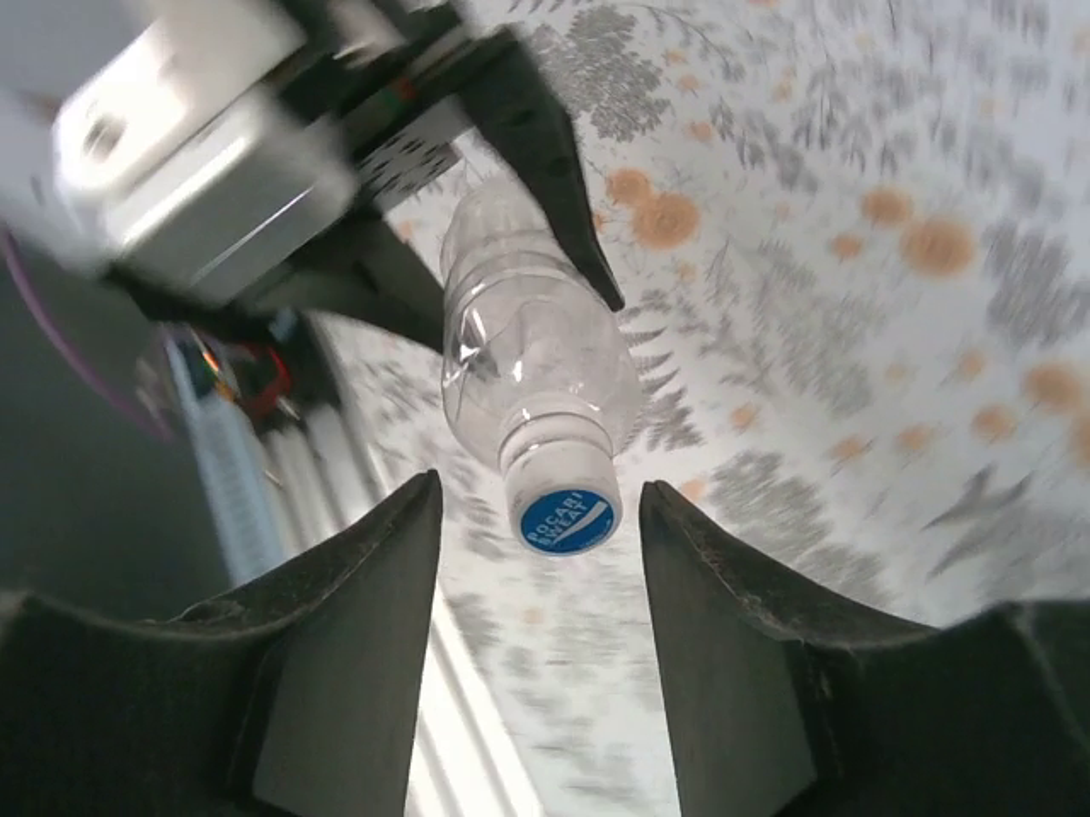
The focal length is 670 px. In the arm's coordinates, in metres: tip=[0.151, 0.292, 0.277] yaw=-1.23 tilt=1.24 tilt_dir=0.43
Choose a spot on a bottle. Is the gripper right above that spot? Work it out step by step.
Bottle: pixel (520, 358)
Spot straight below the gripper: (563, 510)
Error right in the picture ≈ -0.015 m
Error up in the picture ≈ 0.048 m
Picture right, in the arm's axes = (cos(yaw), sin(yaw)) = (cos(-1.23), sin(-1.23)) = (0.334, -0.942)
Picture up, in the arm's axes = (-sin(yaw), cos(yaw)) = (0.942, 0.334)
Move = error right × picture right + error up × picture up = -0.015 × (0.334, -0.942) + 0.048 × (0.942, 0.334) = (0.040, 0.030) m
Goal = tip + move = (0.151, 0.292) + (0.040, 0.030) = (0.191, 0.322) m
Distance to move = √(0.040² + 0.030²) = 0.050 m
Lined up (within 0.02 m)? 0.050 ≥ 0.02, so no
